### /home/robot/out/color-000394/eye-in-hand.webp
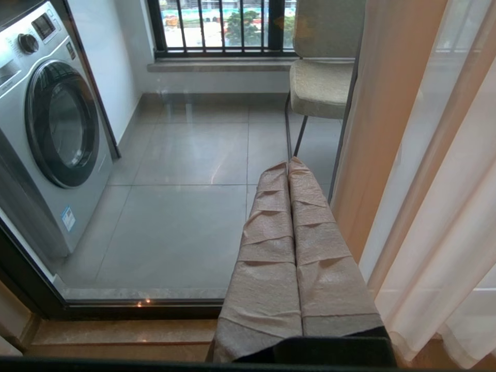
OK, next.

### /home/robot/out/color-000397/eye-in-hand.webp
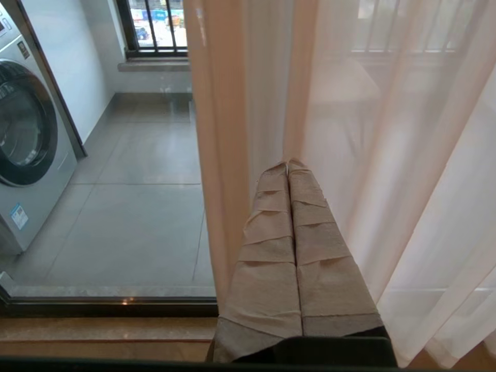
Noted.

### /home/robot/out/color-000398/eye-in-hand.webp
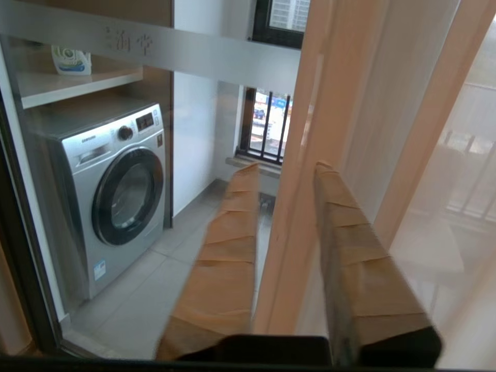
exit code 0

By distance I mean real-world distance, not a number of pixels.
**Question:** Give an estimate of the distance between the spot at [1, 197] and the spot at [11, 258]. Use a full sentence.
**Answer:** The straight-line distance between the spot at [1, 197] and the spot at [11, 258] is 0.8 feet.

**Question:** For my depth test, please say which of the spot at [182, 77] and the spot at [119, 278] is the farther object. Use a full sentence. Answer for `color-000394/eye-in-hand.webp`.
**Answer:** Between the spot at [182, 77] and the spot at [119, 278], the more distant from the lens is the spot at [182, 77].

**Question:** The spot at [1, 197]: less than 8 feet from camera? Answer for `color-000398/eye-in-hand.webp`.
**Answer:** yes

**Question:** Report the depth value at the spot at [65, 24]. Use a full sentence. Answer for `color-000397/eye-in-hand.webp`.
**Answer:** The camera is separated from the spot at [65, 24] by 5.4 feet.

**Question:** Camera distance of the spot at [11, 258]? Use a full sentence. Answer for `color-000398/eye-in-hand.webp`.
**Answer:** The camera sees the spot at [11, 258] at a depth of 3.6 feet.

